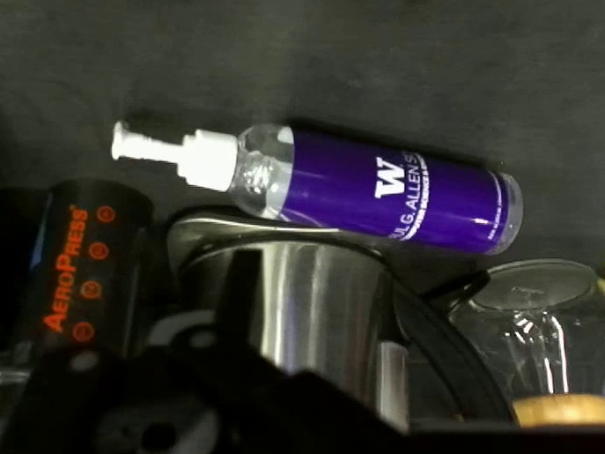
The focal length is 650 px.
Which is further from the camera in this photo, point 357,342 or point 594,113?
point 357,342

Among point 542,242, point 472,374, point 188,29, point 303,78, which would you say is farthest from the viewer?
point 542,242

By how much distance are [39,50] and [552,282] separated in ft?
1.221

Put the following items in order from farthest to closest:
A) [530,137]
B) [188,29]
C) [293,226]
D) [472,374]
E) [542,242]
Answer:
1. [542,242]
2. [293,226]
3. [472,374]
4. [530,137]
5. [188,29]

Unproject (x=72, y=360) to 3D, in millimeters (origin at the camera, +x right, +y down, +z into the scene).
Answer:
(-37, 21, 105)

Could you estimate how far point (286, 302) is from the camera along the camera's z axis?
0.398 meters

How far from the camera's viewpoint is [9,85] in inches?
12.18

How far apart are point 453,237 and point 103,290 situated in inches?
7.49

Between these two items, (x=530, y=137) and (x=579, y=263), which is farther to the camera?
(x=579, y=263)

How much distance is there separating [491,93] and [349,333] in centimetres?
16.7

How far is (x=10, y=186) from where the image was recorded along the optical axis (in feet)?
1.286

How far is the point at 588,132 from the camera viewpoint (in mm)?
333

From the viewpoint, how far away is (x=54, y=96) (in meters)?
0.317

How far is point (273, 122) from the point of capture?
33.2 cm

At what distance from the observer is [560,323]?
47.4cm

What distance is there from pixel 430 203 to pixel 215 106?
118 millimetres

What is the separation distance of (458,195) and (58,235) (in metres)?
0.221

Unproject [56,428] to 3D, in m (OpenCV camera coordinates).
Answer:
(-0.034, 0.028, 0.093)

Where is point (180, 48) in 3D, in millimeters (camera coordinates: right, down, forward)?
(-54, -79, 285)

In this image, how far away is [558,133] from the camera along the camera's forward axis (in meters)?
0.334

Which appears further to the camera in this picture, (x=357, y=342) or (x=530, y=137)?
(x=357, y=342)

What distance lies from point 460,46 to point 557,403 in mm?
261

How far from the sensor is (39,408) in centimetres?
9.7
